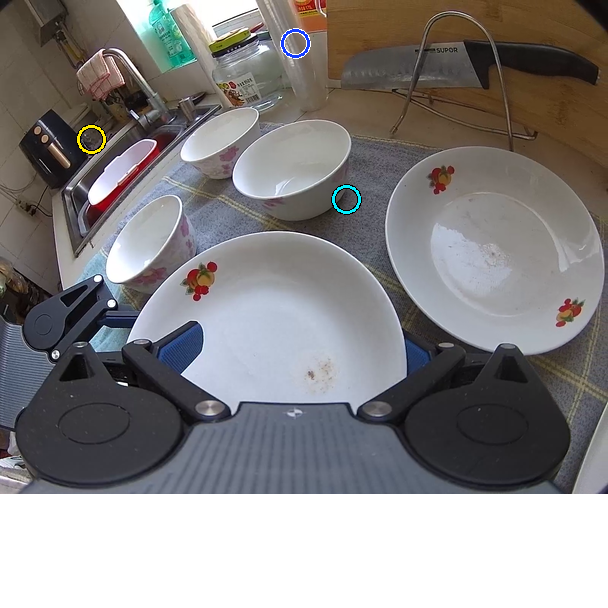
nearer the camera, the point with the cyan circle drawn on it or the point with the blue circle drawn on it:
The point with the cyan circle drawn on it
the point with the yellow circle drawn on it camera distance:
32.6 in
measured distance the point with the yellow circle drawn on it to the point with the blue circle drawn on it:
38.7 in
